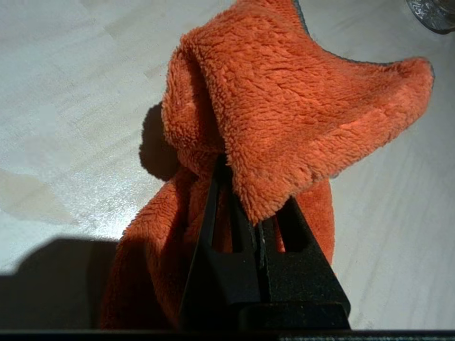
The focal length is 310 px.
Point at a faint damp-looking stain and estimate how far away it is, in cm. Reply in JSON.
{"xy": [24, 197], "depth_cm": 14.2}
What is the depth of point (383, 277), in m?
0.206
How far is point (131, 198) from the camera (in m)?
0.159
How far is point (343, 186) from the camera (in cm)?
21.8
